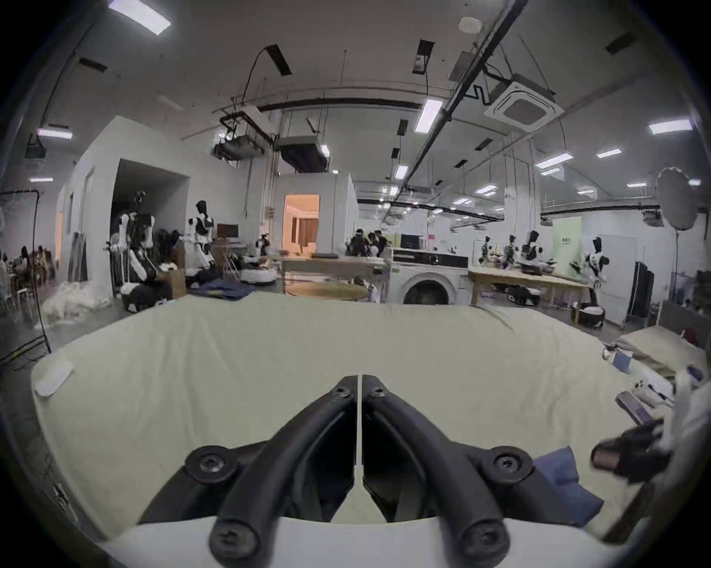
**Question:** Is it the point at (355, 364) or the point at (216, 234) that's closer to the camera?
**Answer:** the point at (355, 364)

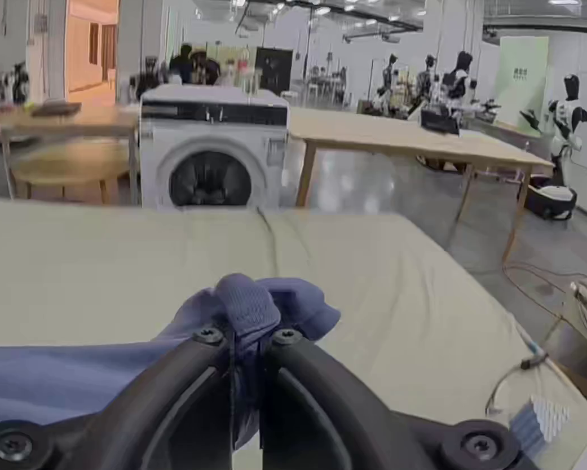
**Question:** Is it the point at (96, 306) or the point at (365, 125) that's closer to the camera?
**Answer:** the point at (96, 306)

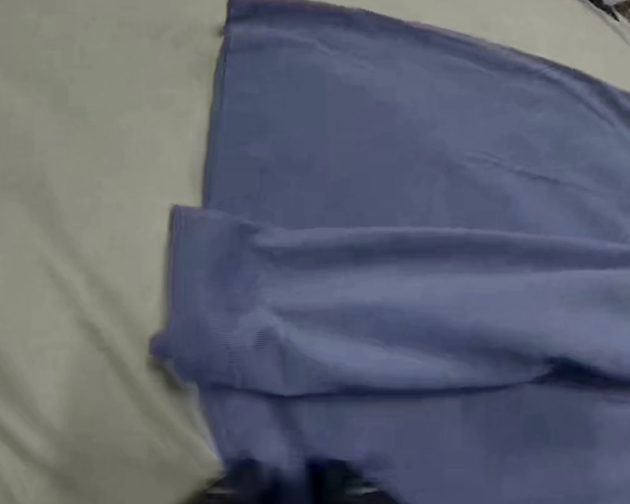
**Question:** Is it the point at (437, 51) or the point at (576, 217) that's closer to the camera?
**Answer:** the point at (576, 217)

